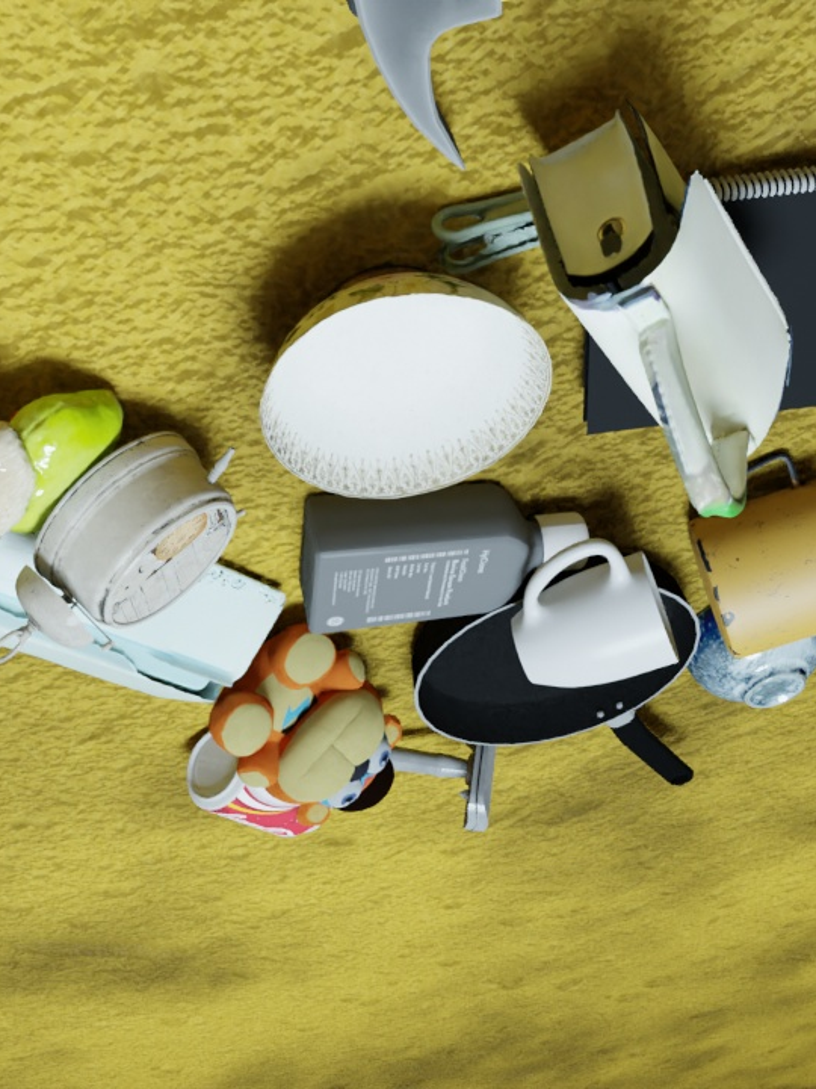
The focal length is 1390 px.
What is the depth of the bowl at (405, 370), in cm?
69.1
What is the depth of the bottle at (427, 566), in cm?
84.8
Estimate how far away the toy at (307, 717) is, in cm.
94.1
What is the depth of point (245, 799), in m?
0.980
